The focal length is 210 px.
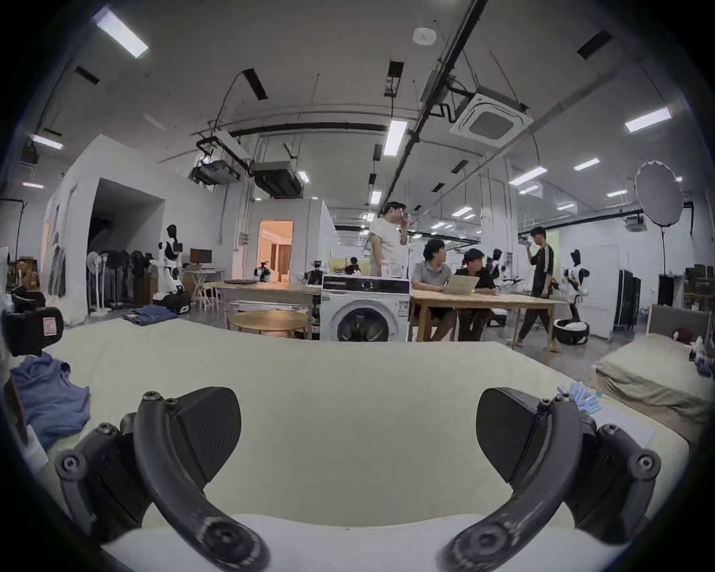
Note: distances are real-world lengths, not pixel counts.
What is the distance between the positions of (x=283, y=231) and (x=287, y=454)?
274.60 inches

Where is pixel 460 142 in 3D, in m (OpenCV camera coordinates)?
(3.220, -4.457, 5.100)

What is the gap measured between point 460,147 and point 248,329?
744.8cm

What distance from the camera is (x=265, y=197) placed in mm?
6216

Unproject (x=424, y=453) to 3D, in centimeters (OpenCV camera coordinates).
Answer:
(11.4, 28.4, 27.3)

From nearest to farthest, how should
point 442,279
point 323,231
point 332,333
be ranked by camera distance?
1. point 332,333
2. point 442,279
3. point 323,231

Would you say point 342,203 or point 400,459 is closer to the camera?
point 400,459

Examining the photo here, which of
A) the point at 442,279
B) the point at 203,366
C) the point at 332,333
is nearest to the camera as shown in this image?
the point at 203,366

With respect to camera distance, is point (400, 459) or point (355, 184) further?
point (355, 184)

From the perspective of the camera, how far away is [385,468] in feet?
0.805

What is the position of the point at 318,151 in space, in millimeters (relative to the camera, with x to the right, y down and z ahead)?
(-1344, -4725, 6377)

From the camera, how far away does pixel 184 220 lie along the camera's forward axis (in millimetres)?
3979

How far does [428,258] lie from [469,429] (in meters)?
2.059

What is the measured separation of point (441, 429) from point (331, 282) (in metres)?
1.121

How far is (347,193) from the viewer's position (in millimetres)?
8825

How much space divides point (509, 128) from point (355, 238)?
734.6 cm

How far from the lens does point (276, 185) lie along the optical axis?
5.106 metres

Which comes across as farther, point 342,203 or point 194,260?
point 342,203

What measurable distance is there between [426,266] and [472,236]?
24.090 ft

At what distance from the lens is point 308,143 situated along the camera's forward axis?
5.880 m

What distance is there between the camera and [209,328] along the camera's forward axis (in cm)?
85.8

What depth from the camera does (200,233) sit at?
4643mm

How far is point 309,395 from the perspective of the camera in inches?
17.83
